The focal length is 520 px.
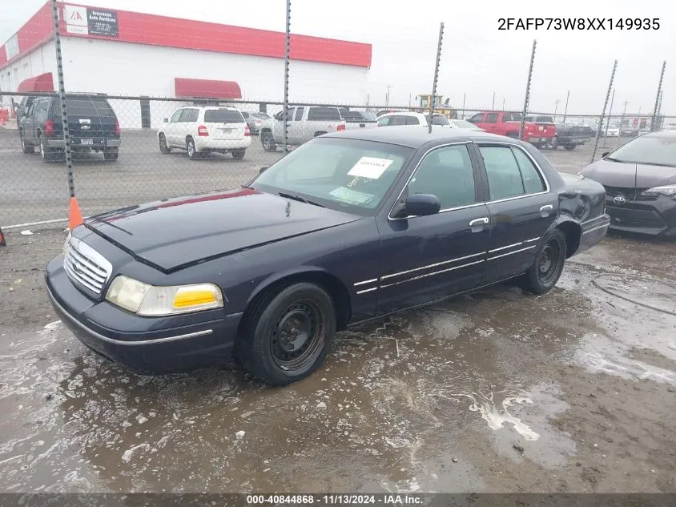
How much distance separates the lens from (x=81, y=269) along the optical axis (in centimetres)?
317

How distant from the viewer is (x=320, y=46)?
133 feet

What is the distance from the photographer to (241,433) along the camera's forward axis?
2844 mm

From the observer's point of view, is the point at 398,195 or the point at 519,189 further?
the point at 519,189

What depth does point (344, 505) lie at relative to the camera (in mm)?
2387

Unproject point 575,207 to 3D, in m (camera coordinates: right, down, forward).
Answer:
(2.39, -0.46, 5.21)

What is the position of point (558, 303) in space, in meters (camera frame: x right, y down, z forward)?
(2.16, 0.49, 5.07)

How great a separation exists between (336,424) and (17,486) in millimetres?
1587

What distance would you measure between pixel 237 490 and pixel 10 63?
50691 mm

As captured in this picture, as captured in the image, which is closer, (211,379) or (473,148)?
(211,379)

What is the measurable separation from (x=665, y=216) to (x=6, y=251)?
27.5 ft

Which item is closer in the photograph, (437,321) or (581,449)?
(581,449)

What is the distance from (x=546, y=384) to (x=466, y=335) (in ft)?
2.69

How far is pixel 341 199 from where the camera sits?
379cm

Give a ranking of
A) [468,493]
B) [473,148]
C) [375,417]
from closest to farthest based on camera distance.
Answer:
[468,493] → [375,417] → [473,148]

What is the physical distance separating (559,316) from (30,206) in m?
7.89

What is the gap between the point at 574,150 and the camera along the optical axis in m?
26.2

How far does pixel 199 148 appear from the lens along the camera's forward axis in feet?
48.6

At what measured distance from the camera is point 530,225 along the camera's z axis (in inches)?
183

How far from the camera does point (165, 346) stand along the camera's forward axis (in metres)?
2.75

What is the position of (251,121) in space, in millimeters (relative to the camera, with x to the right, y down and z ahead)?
(-4342, -6605, 25925)

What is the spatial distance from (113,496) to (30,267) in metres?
3.66

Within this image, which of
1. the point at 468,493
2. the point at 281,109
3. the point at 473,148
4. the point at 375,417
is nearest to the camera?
the point at 468,493
